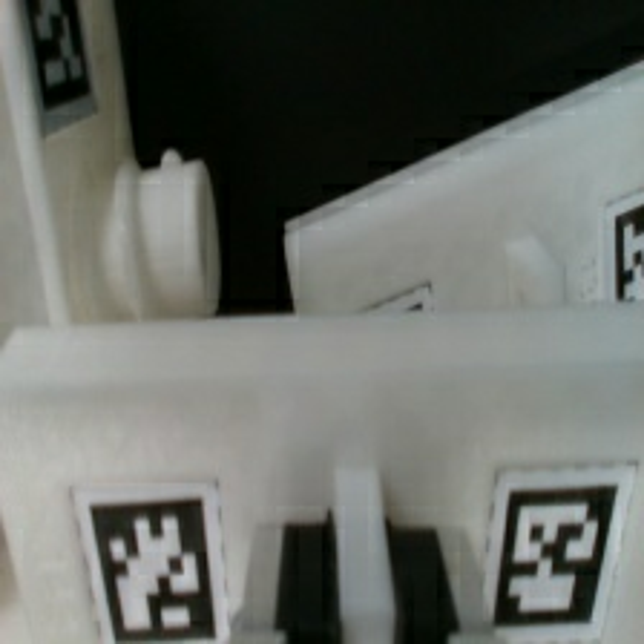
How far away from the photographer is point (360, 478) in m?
0.072

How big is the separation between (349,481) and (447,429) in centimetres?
1.6

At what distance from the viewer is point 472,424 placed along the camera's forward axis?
2.80 inches

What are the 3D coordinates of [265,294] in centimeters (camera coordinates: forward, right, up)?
(13.8, -1.8, 0.4)

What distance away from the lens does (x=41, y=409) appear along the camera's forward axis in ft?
0.227

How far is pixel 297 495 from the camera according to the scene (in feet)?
0.243

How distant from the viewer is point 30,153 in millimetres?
77

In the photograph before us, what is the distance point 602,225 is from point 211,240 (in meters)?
0.104

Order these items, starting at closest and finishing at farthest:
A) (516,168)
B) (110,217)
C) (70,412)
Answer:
1. (70,412)
2. (110,217)
3. (516,168)

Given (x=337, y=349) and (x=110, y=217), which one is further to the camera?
(x=110, y=217)

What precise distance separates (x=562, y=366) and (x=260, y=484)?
0.157 feet

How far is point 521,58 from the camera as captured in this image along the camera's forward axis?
0.127 m

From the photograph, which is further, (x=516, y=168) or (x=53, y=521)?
(x=516, y=168)

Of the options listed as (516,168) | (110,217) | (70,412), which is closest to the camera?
(70,412)

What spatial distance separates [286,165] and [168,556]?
73mm

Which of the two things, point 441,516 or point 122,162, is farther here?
point 122,162

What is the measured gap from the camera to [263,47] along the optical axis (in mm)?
124

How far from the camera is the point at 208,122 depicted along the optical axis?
0.127 meters

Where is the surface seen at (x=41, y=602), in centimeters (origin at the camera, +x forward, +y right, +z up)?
(7.8, -4.9, -2.8)

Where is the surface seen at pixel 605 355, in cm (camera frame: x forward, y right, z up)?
(7.0, 4.3, -0.3)

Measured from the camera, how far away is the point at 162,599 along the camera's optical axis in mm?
79

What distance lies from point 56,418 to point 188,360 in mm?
20

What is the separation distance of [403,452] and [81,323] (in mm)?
63
